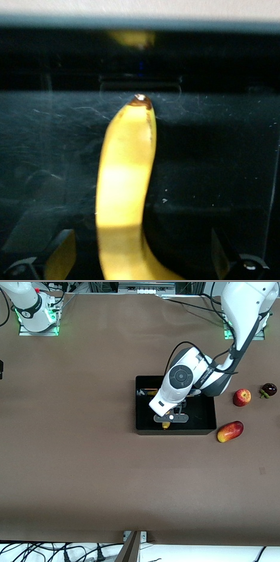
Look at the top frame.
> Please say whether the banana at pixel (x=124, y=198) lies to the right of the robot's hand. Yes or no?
No
